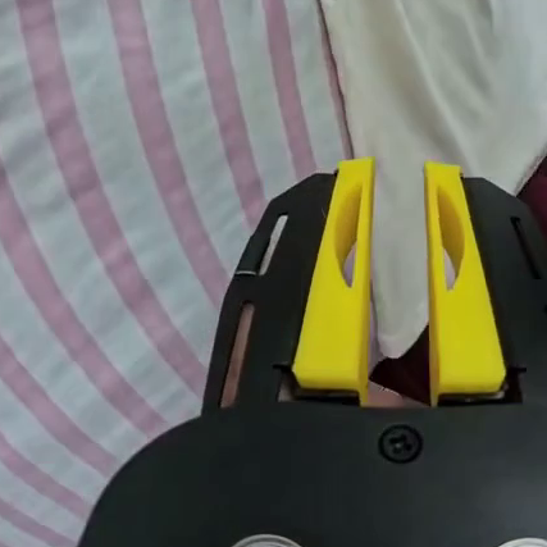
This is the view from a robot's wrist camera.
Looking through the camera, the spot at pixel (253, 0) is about 18 cm away.
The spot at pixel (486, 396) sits 6 cm from the camera.
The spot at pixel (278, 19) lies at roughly 20 cm from the camera.
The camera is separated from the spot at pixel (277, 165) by 24 cm.
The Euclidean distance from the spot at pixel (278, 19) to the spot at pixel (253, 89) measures 5 cm.
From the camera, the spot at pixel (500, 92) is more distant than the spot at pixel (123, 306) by 15 cm.
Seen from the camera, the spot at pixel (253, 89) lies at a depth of 21 cm.
